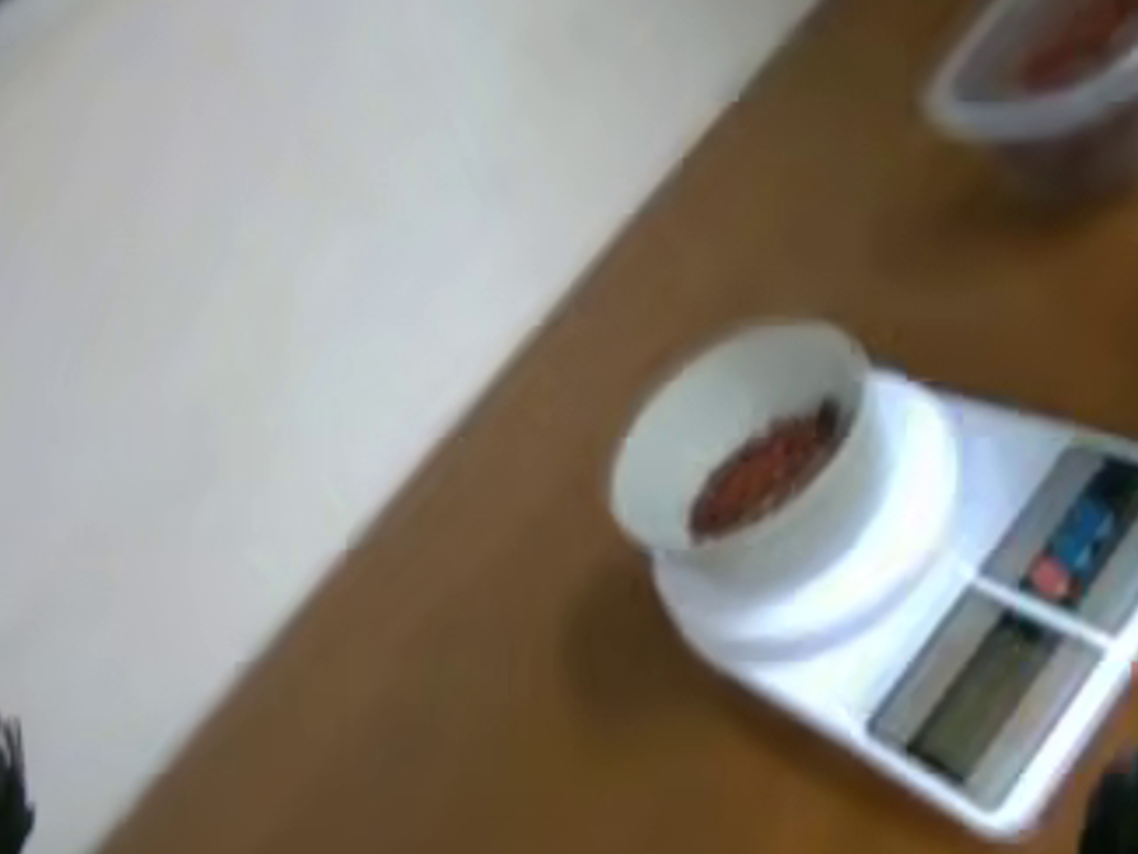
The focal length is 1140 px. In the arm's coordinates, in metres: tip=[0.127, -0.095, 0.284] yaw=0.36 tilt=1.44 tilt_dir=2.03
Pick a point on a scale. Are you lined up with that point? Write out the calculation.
Scale: at (947, 642)
Where the gripper would land if lowered straight down: below the picture
Error right in the picture ≈ -0.024 m
Error up in the picture ≈ 0.228 m
Picture right, in the arm's axes = (cos(yaw), sin(yaw)) = (cos(0.36), sin(0.36)) = (0.936, 0.352)
Picture up, in the arm's axes = (-sin(yaw), cos(yaw)) = (-0.352, 0.936)
Move = error right · picture right + error up · picture up = -0.024 · (0.936, 0.352) + 0.228 · (-0.352, 0.936) = (-0.103, 0.205) m
Goal = tip + move = (0.127, -0.095) + (-0.103, 0.205) = (0.024, 0.110) m
Length of the move = √((-0.103)² + 0.205²) = 0.229 m
Lined up (within 0.02 m)? 0.229 ≥ 0.02, so no
